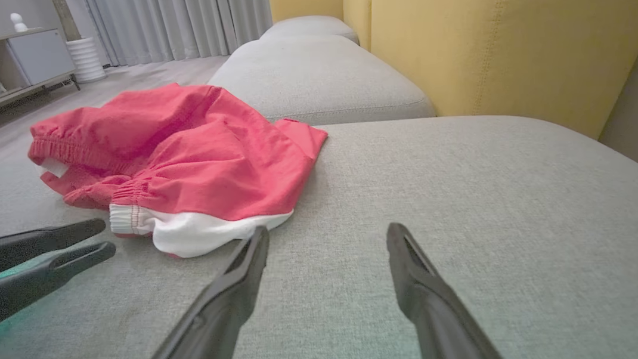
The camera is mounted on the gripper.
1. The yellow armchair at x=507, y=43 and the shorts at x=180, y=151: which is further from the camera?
The yellow armchair
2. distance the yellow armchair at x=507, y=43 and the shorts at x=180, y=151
540 mm
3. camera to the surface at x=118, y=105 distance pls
300 mm
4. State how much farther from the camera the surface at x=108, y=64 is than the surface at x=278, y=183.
3242 mm
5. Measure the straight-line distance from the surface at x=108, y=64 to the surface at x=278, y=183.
4226 mm
